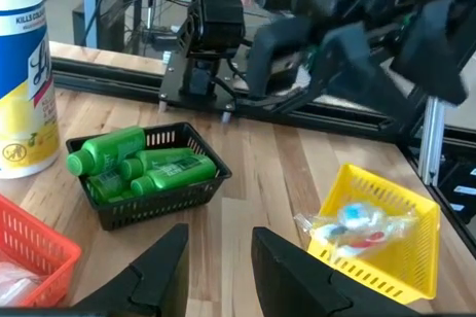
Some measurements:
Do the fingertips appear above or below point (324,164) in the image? below
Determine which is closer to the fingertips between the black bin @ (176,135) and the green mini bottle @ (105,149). the green mini bottle
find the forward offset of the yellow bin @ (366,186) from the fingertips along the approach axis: 28.7 cm
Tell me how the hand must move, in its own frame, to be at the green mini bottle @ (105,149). 9.8 cm left / 2.3 cm down / 23.1 cm forward
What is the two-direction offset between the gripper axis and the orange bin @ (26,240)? 15.6 cm left / 8.7 cm down
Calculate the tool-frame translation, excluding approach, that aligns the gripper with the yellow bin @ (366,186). 20.3 cm right / 8.2 cm down
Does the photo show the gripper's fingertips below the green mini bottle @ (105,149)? yes
